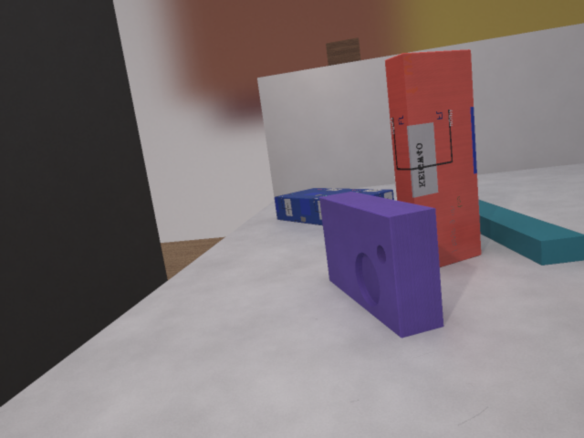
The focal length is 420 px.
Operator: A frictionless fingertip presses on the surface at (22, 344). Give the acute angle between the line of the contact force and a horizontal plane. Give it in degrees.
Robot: about 0 degrees
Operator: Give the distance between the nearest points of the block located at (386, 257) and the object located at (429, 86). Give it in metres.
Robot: about 0.035m
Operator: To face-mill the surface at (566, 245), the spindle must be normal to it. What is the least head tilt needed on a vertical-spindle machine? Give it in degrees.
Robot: about 90 degrees
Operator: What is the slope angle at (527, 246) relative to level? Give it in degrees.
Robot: about 90 degrees
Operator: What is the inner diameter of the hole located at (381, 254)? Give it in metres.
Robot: about 0.011m
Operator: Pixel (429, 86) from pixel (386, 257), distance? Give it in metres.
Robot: about 0.153m
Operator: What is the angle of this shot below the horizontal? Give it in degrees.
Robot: about 11 degrees
